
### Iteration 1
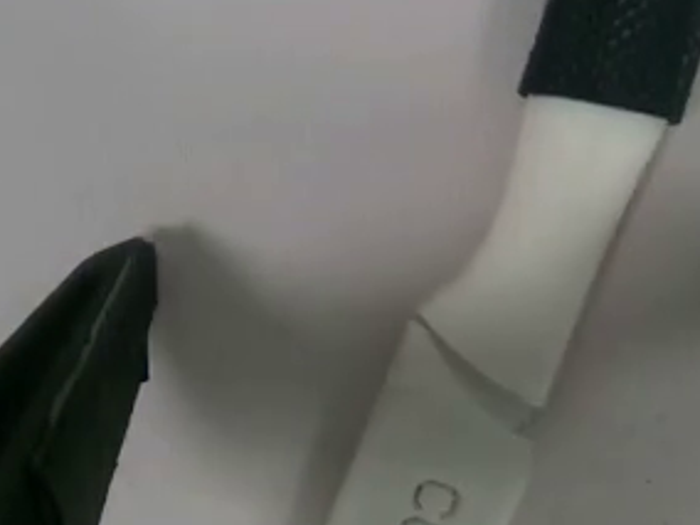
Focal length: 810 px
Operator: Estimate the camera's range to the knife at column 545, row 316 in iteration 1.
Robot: about 139 mm
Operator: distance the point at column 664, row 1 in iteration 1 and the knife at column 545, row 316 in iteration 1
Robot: about 54 mm

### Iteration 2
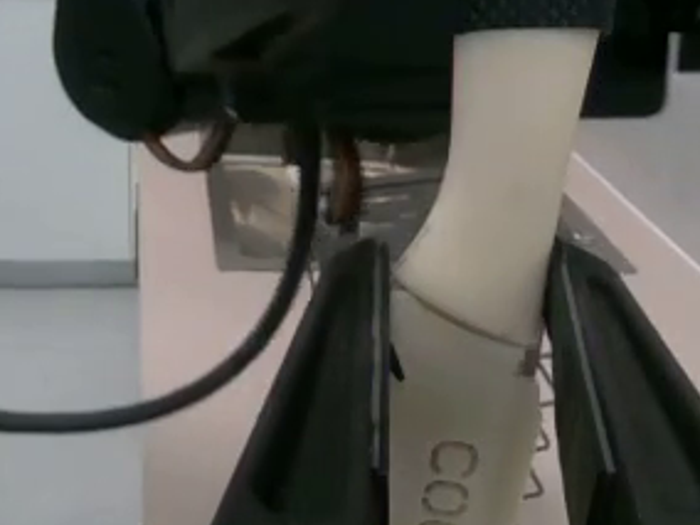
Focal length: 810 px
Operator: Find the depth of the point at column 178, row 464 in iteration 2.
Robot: about 534 mm
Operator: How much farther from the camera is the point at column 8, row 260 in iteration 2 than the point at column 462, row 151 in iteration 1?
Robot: 1767 mm
